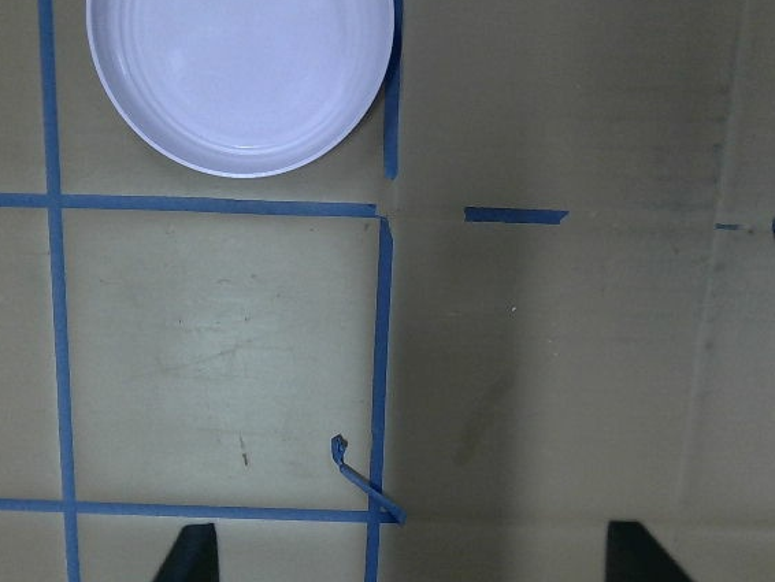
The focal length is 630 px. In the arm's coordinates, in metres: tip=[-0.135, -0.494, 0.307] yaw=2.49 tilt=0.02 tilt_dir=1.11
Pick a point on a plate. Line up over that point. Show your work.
Plate: pixel (243, 71)
Going straight down, the gripper lands at: (384, 320)
Offset right in the picture ~ -0.094 m
Offset up in the picture ~ 0.178 m
Picture right, in the arm's axes = (cos(yaw), sin(yaw)) = (cos(2.49), sin(2.49)) = (-0.795, 0.606)
Picture up, in the arm's axes = (-sin(yaw), cos(yaw)) = (-0.606, -0.795)
Move = offset right * picture right + offset up * picture up = -0.094 * (-0.795, 0.606) + 0.178 * (-0.606, -0.795) = (-0.033, -0.198) m
Goal = tip + move = (-0.135, -0.494) + (-0.033, -0.198) = (-0.168, -0.692) m
Length of the move = sqrt((-0.033)**2 + (-0.198)**2) = 0.201 m
Lined up already (within 0.02 m)? 0.201 >= 0.02, so no
